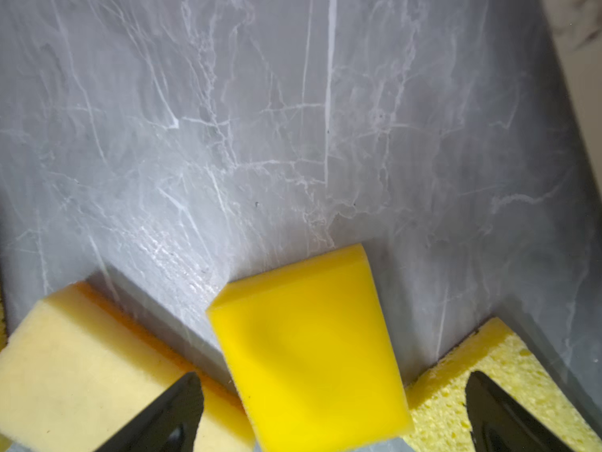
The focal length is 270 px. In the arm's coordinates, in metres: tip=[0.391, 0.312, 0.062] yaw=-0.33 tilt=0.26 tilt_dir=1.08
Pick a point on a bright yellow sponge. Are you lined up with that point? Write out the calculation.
Bright yellow sponge: pixel (311, 356)
Spot straight below the gripper: (333, 342)
Offset right in the image ≈ -0.010 m
Offset up in the image ≈ -0.008 m
Image right, in the arm's axes = (cos(yaw), sin(yaw)) = (cos(-0.33), sin(-0.33)) = (0.946, -0.324)
Image up, in the arm's axes = (-sin(yaw), cos(yaw)) = (0.324, 0.946)
Move = offset right × image right + offset up × image up = -0.010 × (0.946, -0.324) + (-0.008) × (0.324, 0.946) = (-0.012, -0.004) m
New position = tip + move = (0.391, 0.312) + (-0.012, -0.004) = (0.379, 0.308) m
Distance to move = √((-0.012)² + (-0.004)²) = 0.013 m
Lined up (within 0.02 m)? 0.013 < 0.02, so yes
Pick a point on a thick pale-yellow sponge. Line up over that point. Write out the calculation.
Thick pale-yellow sponge: pixel (84, 365)
Spot straight below the gripper: (333, 342)
Offset right in the image ≈ -0.113 m
Offset up in the image ≈ -0.010 m
Image right, in the arm's axes = (cos(yaw), sin(yaw)) = (cos(-0.33), sin(-0.33)) = (0.946, -0.324)
Image up, in the arm's axes = (-sin(yaw), cos(yaw)) = (0.324, 0.946)
Move = offset right × image right + offset up × image up = -0.113 × (0.946, -0.324) + (-0.010) × (0.324, 0.946) = (-0.110, 0.027) m
New position = tip + move = (0.391, 0.312) + (-0.110, 0.027) = (0.281, 0.339) m
Distance to move = √((-0.110)² + 0.027²) = 0.113 m
Lined up already (within 0.02 m)? 0.113 ≥ 0.02, so no
